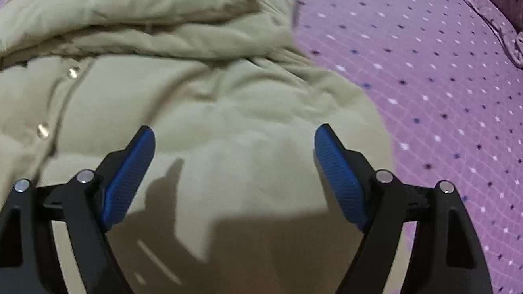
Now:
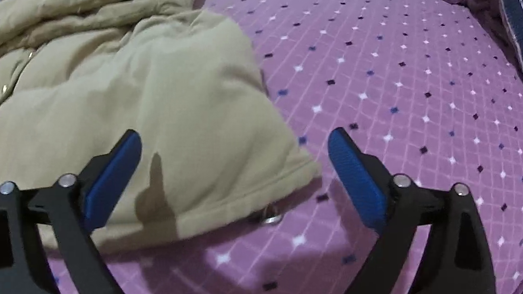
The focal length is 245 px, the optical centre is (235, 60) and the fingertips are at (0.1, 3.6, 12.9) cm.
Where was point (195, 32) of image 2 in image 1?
[329, 110]
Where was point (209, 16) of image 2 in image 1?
[341, 86]
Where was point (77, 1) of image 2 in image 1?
[146, 13]
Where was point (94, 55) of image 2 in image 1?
[178, 101]
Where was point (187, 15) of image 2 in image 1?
[310, 73]
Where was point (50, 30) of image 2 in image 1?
[104, 45]
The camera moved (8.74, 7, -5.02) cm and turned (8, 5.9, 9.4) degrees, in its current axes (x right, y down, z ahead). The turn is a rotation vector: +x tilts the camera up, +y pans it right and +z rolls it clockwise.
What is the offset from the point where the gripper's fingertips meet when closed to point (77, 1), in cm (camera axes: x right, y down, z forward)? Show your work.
Match in image 1: (146, 13)
Lens distortion: too large to triangulate
Depth ~ 23.4 cm
Right of the camera ~ -18.3 cm
Down from the camera ~ -6.9 cm
From the fingertips = (right, down, depth) - fingertips = (-18.3, -6.9, 23.4) - (0.1, 3.6, 12.9) = (-18.4, -10.5, 10.5) cm
If I closed now, would that point be between the fingertips? no
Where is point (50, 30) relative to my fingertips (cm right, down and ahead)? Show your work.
Match in image 1: (104, 45)
Lens distortion: too large to triangulate
Depth ~ 23.4 cm
Right of the camera ~ -22.4 cm
Down from the camera ~ -3.7 cm
From the fingertips = (right, down, depth) - fingertips = (-22.4, -3.7, 23.4) - (0.1, 3.6, 12.9) = (-22.5, -7.3, 10.5) cm
If I closed now, would that point be between the fingertips? no
